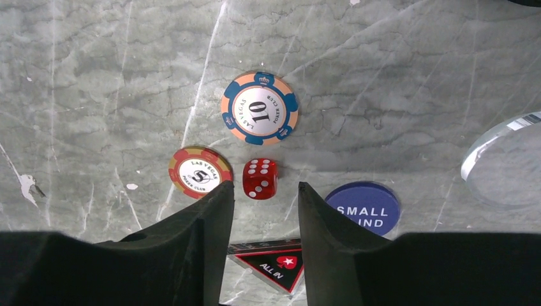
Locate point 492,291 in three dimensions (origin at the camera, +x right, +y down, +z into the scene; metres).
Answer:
(0.023, 0.015, 0.029)

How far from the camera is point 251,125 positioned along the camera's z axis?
14.8cm

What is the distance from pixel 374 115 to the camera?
0.459ft

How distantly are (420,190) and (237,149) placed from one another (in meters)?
0.110

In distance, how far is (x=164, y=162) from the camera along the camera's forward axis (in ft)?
0.564

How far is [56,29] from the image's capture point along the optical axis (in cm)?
13.4

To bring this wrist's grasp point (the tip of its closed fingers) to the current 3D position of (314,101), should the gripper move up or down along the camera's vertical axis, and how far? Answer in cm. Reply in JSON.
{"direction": "up", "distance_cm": 4.4}

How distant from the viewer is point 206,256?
8.8 cm

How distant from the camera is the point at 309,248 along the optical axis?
0.286 ft

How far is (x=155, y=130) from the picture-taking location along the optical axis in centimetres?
15.9

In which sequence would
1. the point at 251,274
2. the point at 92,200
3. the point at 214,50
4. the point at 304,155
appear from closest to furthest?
the point at 214,50 → the point at 304,155 → the point at 92,200 → the point at 251,274

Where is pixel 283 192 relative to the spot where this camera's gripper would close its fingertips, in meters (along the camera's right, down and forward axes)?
(0.011, 0.007, 0.024)

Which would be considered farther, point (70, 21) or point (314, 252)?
point (70, 21)

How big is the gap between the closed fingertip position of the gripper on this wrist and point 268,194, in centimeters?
0.7

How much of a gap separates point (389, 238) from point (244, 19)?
16.0 centimetres

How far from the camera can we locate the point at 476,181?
152 mm

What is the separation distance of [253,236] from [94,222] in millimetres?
125

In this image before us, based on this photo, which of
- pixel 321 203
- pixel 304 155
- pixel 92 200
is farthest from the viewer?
pixel 92 200

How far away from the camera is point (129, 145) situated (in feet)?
0.549

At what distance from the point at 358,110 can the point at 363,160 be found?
1.20 inches

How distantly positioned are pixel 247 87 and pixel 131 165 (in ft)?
0.317

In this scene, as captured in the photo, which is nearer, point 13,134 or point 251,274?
point 13,134

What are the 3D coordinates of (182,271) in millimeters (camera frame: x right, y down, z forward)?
(-23, 29, 67)

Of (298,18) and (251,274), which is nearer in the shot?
(298,18)

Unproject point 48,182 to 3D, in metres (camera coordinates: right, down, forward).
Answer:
(-0.160, 0.022, 0.193)

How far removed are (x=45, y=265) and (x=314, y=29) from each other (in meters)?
0.120

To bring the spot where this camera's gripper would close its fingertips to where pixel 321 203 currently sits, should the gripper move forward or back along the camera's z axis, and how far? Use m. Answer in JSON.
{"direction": "back", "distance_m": 0.041}
